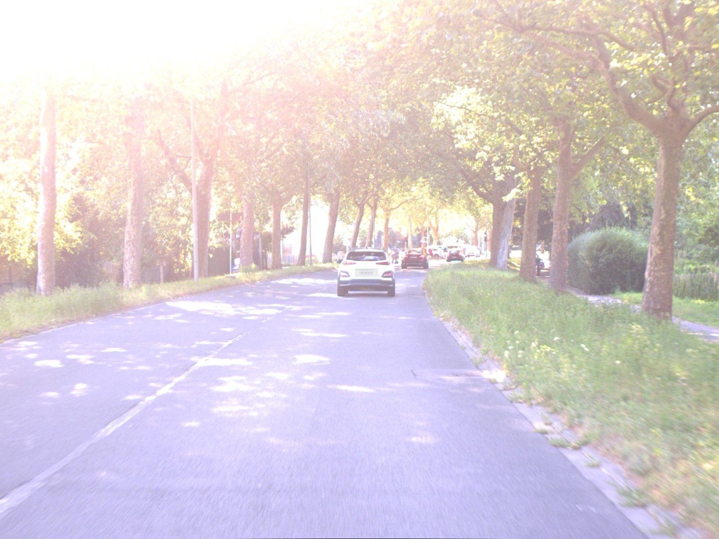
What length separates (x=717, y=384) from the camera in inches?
561

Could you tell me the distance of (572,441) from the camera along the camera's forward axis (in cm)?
1246

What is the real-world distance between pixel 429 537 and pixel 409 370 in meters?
11.6

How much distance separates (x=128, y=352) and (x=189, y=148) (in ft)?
135

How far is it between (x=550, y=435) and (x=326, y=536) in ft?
16.1

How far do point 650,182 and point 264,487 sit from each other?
41.0m

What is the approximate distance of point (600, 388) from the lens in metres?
15.6

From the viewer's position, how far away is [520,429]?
1343 cm

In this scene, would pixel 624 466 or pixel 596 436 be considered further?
pixel 596 436

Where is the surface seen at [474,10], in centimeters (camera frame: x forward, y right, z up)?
(2823, 211, 472)

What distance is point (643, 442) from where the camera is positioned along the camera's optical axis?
1140 centimetres

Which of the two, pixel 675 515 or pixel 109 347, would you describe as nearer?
pixel 675 515

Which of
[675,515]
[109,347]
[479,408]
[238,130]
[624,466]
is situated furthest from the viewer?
[238,130]

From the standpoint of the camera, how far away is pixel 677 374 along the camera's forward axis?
16.3 meters

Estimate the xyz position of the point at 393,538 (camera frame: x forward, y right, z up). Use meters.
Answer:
(8.33, 0.19, -1.44)

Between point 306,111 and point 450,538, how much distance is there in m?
63.6

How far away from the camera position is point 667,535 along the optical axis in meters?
8.33

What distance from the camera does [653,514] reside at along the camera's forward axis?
29.8 ft

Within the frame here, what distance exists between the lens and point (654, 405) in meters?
14.0

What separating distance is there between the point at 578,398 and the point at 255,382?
15.7ft

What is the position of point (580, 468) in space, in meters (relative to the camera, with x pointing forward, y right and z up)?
(10.95, 1.57, -1.41)

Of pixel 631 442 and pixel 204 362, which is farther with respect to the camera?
pixel 204 362

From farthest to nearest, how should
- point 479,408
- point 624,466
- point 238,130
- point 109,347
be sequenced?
point 238,130 → point 109,347 → point 479,408 → point 624,466
